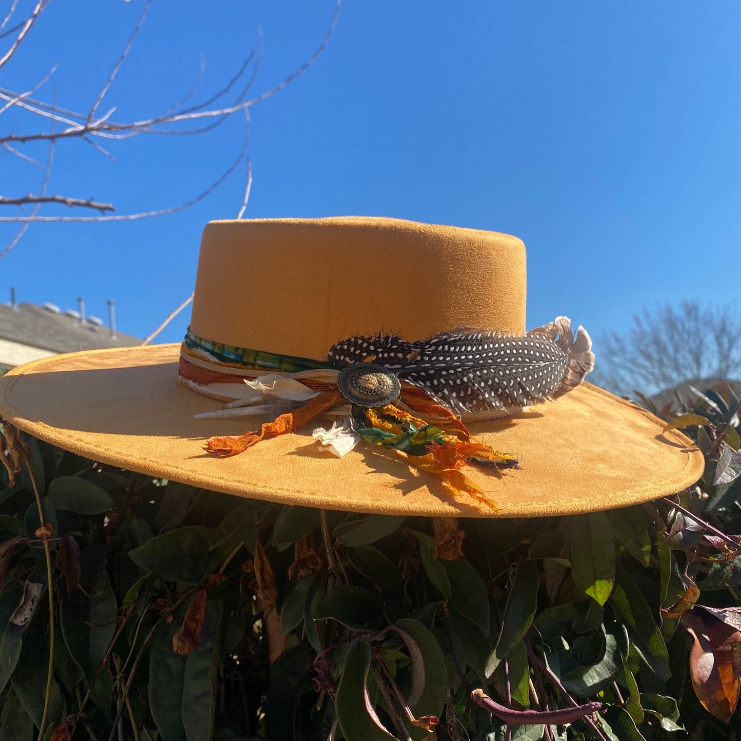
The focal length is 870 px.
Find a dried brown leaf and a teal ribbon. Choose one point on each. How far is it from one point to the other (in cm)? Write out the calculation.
Dried brown leaf: at (267, 602), depth ≈ 44.8 cm
Teal ribbon: at (251, 356), depth ≈ 48.1 cm
Difference in the image plane ≈ 12.8 cm
Depth difference = 48.1 − 44.8 = 3.3 cm
Total distance = √(difference in the image plane² + depth difference²) = √(12.8² + 3.3²) = 13.2 cm
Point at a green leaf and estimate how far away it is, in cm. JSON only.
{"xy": [516, 614], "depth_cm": 41.8}
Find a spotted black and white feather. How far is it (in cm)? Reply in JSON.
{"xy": [481, 363], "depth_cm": 46.2}
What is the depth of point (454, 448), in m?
0.401
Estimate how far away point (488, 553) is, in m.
0.459
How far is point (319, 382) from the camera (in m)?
0.461
